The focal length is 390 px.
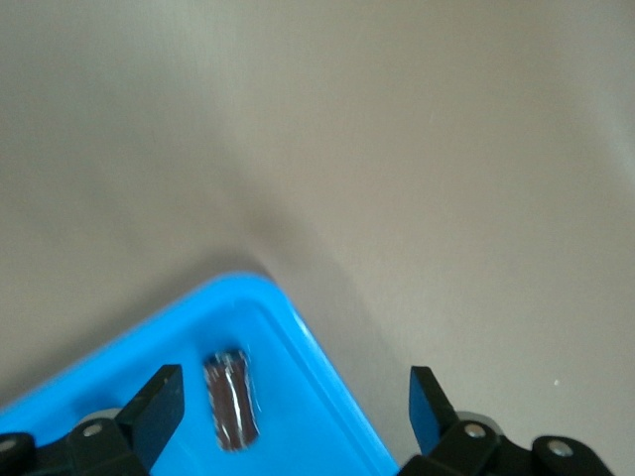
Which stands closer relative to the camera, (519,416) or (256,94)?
(256,94)

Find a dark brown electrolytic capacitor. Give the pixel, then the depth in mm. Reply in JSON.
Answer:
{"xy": [231, 399], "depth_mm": 243}

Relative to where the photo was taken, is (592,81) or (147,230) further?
(592,81)

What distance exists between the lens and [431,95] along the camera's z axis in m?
0.274

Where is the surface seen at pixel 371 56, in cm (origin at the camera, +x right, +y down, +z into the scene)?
(3.5, -13.0, 26.6)

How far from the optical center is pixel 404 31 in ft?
0.877

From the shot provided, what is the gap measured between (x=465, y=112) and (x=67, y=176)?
279mm

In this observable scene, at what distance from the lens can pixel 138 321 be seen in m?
0.267

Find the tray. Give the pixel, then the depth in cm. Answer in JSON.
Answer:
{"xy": [331, 383], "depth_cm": 25.1}

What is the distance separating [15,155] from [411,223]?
27.0 centimetres

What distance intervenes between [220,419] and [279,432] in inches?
2.35

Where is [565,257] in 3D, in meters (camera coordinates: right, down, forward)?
(0.190, 0.012, 0.297)

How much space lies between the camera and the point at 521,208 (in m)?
0.289

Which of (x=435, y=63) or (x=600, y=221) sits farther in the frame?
(x=600, y=221)

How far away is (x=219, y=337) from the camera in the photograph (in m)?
0.271

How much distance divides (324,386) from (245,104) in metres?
0.196

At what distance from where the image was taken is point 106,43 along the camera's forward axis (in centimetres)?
24.8

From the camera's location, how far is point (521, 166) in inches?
11.27

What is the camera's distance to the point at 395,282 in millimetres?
284
